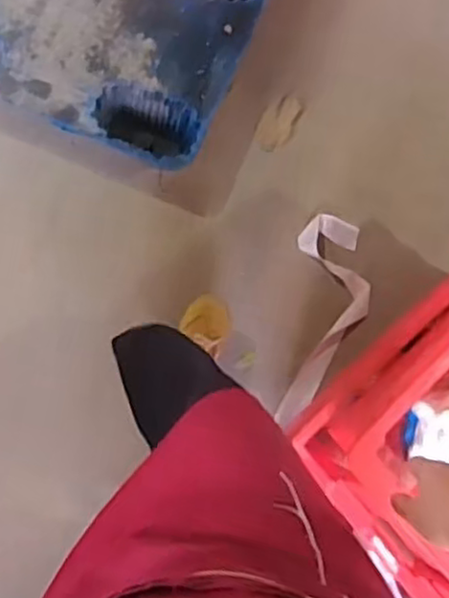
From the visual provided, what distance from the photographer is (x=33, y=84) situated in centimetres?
135.4

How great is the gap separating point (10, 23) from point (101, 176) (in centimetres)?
39.8

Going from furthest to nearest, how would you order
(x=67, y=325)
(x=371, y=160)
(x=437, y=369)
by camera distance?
(x=371, y=160), (x=67, y=325), (x=437, y=369)

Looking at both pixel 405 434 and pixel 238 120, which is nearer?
pixel 405 434

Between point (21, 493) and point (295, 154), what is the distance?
935 millimetres

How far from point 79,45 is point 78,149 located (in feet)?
0.756

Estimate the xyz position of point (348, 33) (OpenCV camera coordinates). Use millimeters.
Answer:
(299, -643, 1586)

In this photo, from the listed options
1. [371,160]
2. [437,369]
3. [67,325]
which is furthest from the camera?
[371,160]

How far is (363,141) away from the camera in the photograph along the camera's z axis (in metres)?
1.558

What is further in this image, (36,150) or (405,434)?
(36,150)

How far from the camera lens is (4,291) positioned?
4.580 ft

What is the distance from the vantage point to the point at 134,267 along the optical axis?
4.845 ft

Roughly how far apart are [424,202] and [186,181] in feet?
1.830

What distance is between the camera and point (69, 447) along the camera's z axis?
140.0 cm

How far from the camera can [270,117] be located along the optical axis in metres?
1.541

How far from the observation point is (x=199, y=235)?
1.509 metres

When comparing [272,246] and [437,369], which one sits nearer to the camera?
[437,369]

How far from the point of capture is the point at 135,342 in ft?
3.927

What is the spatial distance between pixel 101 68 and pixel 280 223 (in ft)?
1.727

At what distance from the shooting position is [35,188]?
1.432 meters

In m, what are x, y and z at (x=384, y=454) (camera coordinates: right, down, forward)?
(0.179, 0.172, 0.835)

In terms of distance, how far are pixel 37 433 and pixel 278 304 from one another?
577mm

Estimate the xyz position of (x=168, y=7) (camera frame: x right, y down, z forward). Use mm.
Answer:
(-121, -651, 1414)
